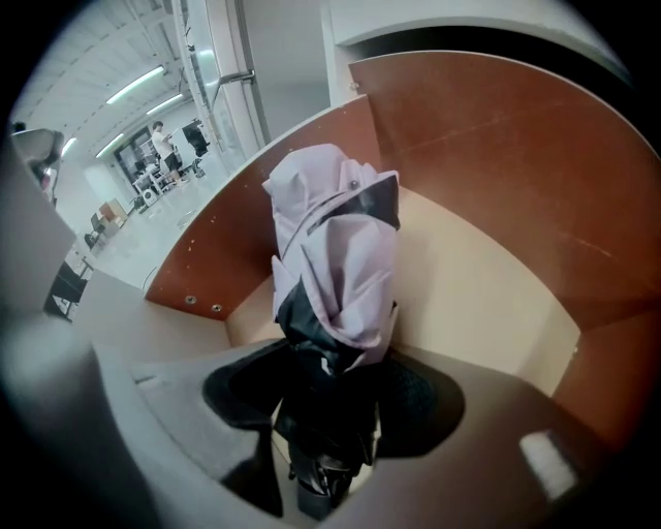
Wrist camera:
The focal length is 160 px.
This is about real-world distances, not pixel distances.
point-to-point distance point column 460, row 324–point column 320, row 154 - 6in
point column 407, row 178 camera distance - 6in
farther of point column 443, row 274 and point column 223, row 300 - point column 223, row 300
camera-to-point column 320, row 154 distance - 3in
